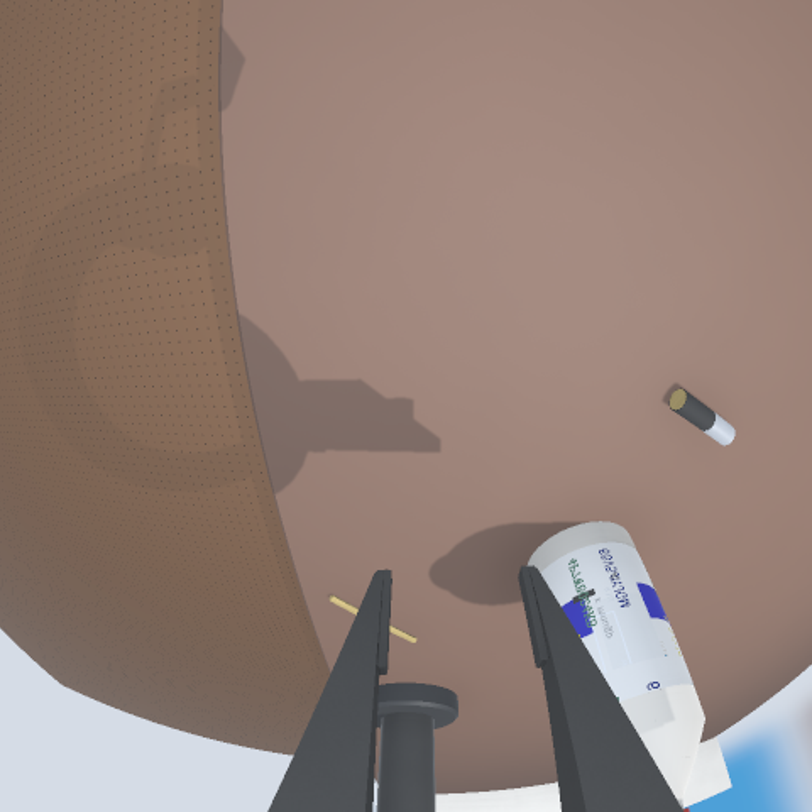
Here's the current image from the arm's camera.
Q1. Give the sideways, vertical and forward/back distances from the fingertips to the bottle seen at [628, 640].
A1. 7.4 centimetres right; 4.4 centimetres down; 0.9 centimetres back

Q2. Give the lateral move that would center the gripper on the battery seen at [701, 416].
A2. 11.1 centimetres right

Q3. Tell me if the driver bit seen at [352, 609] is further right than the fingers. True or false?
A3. false

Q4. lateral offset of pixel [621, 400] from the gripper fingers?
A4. 7.3 centimetres right

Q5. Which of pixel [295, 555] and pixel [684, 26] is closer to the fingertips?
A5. pixel [295, 555]

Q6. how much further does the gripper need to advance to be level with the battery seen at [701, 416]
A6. about 5.0 centimetres

